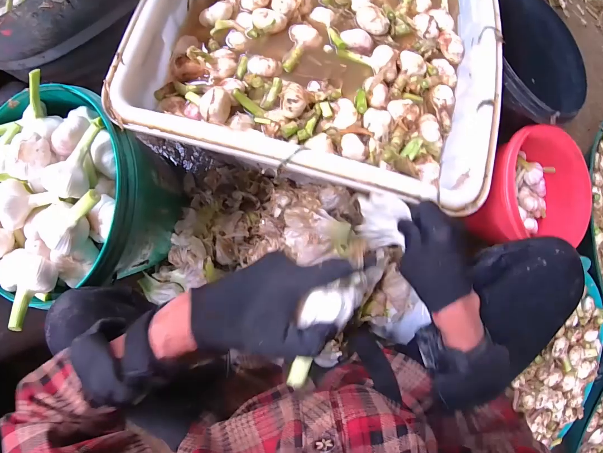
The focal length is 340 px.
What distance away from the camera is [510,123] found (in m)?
0.551

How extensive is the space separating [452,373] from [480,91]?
35.4cm

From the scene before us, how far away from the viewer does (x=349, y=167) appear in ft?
1.211

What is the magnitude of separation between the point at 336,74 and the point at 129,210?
0.346 metres

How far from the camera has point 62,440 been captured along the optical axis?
17.0cm

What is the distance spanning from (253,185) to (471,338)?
43.4 cm

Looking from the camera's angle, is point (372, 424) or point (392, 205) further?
point (392, 205)

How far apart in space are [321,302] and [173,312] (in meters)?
0.115

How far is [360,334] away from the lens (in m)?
0.462

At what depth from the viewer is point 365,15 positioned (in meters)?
0.450

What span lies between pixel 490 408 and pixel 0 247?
0.607 meters

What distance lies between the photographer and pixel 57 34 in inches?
13.69

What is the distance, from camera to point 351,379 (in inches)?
15.53

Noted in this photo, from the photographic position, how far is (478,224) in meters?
0.631

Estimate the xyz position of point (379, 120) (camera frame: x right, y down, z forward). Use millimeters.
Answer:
(113, -147, 461)

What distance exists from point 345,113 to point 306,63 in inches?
4.12

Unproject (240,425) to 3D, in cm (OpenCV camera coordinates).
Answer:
(-4.8, 18.0, 26.9)

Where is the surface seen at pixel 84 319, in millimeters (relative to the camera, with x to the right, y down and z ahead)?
(-213, 97, 284)

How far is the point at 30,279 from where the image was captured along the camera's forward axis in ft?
0.988
